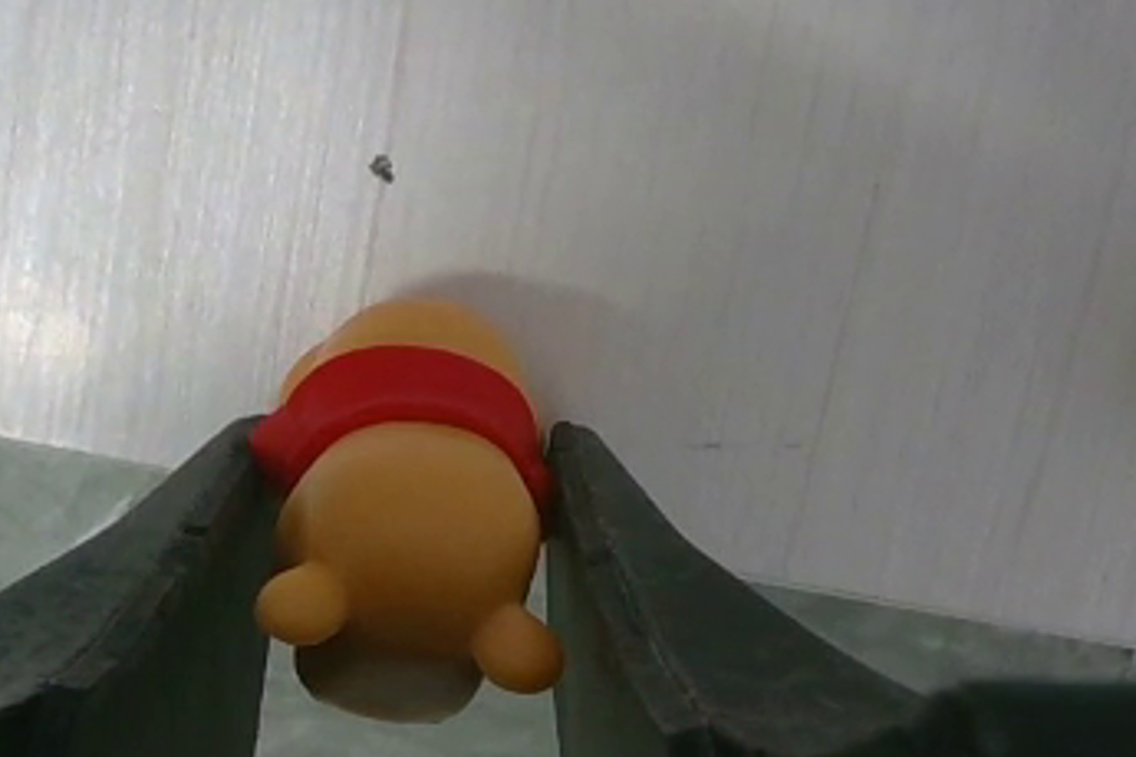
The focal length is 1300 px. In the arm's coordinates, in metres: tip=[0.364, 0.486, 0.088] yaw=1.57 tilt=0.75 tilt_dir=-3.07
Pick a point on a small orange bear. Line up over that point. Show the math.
Small orange bear: pixel (403, 501)
Where the gripper would land: (410, 456)
Error right in the picture: about 0.003 m
Error up in the picture: about 0.004 m
Picture right, in the arm's axes = (cos(yaw), sin(yaw)) = (cos(1.57), sin(1.57)) = (0.001, 1.000)
Picture up, in the arm's axes = (-sin(yaw), cos(yaw)) = (-1.000, 0.001)
Move = error right * picture right + error up * picture up = 0.003 * (0.001, 1.000) + 0.004 * (-1.000, 0.001) = (-0.004, 0.003) m
New position = tip + move = (0.364, 0.486) + (-0.004, 0.003) = (0.360, 0.489) m
Length of the move = sqrt((-0.004)^2 + 0.003^2) = 0.005 m
Already lined up (within 0.02 m)? 0.005 < 0.02, so yes
